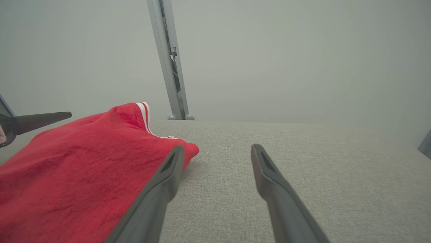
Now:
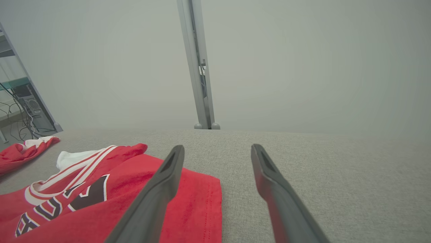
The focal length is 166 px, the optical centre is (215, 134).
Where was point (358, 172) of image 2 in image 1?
[314, 157]
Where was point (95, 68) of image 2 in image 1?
[56, 55]
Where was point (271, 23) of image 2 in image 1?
[241, 12]
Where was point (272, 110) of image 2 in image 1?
[244, 101]
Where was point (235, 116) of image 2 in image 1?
[209, 107]
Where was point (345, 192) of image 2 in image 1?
[299, 176]
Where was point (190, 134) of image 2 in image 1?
[156, 125]
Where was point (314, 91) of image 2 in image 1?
[283, 83]
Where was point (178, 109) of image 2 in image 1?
[150, 100]
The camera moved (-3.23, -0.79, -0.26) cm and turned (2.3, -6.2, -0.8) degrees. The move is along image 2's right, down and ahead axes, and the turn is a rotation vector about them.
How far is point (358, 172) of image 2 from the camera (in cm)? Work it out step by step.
In image 1: (314, 157)
Lens distortion: too large to triangulate
Depth ≈ 24.0 cm
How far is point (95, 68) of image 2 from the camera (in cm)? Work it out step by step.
In image 1: (56, 55)
Lens distortion: too large to triangulate
Depth ≈ 74.2 cm
